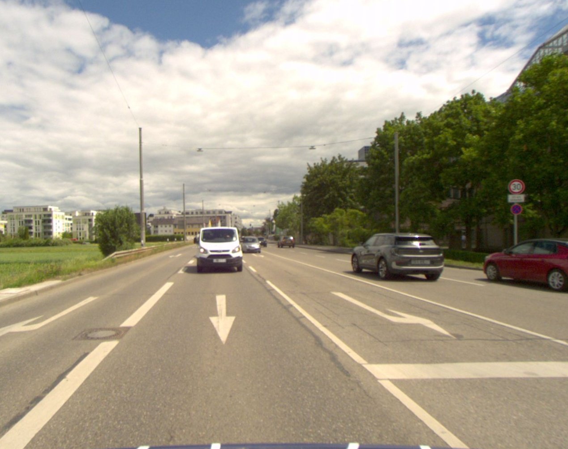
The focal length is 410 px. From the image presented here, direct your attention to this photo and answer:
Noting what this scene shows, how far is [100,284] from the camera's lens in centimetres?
1332

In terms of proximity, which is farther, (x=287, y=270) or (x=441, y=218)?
(x=441, y=218)

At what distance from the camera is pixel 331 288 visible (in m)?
12.7

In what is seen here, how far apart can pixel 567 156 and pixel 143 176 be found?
90.9 feet

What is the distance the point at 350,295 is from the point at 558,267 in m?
5.52

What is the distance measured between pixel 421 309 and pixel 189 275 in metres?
10.3

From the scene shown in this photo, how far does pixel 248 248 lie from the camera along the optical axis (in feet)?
123

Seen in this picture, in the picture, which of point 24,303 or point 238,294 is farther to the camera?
point 238,294

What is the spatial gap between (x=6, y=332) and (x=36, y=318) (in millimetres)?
1147

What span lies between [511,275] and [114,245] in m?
20.2

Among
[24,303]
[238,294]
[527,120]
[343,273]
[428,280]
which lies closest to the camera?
[24,303]

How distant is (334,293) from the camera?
1163 cm

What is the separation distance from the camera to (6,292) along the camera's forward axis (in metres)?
10.6

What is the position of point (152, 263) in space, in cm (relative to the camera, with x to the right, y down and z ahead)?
(-793, 233, 2318)

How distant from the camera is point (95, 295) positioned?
1091 centimetres

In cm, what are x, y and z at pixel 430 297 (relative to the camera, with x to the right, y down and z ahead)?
(361, 190, 1118)

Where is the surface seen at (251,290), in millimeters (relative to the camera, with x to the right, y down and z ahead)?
(-1058, 1989, 12195)

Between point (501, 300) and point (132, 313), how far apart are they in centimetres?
907

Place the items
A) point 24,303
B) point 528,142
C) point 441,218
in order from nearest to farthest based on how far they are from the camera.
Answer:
1. point 24,303
2. point 528,142
3. point 441,218

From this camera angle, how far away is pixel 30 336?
6290mm

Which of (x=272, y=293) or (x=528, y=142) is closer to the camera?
(x=272, y=293)

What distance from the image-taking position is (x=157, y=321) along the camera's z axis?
767 cm

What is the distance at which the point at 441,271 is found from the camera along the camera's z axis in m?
12.4
